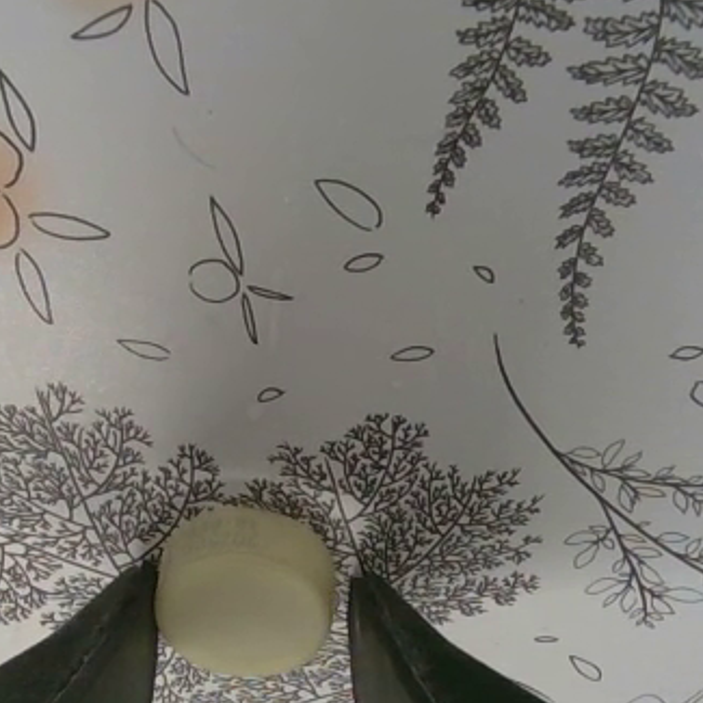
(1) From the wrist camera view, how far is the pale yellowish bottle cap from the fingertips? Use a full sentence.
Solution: The separation between the fingertips and the pale yellowish bottle cap measures 0.6 inches.
